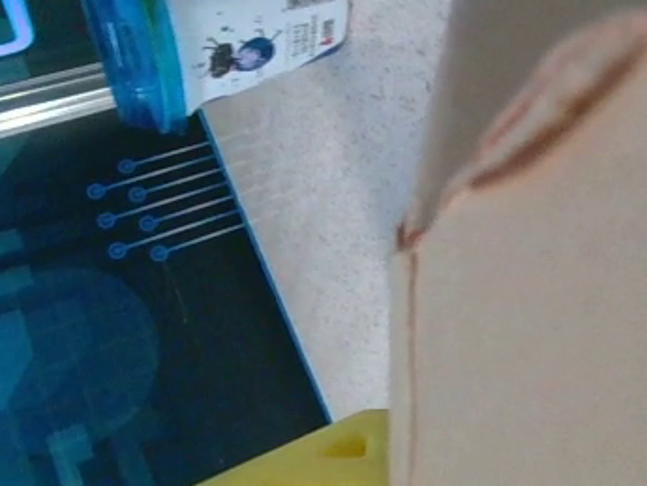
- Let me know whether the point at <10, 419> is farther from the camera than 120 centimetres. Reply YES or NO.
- NO
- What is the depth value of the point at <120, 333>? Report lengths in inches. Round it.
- 31 inches
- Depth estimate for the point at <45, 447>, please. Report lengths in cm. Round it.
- 73 centimetres
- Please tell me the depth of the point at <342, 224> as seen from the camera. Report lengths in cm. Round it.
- 48 centimetres
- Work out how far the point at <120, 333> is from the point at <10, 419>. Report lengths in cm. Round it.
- 12 centimetres
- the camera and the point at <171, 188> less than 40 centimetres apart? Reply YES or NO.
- NO
